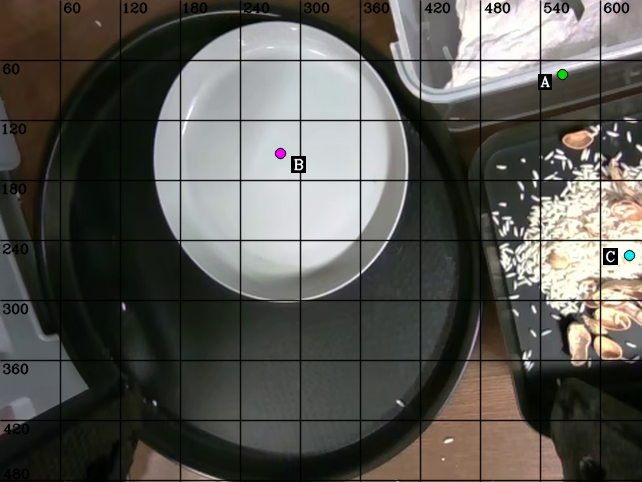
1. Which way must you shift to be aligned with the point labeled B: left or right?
left
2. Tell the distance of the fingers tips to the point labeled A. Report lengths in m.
0.236
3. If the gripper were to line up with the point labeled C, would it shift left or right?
right
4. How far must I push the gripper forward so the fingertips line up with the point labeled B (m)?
0.240
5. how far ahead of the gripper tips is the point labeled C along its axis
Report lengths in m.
0.163
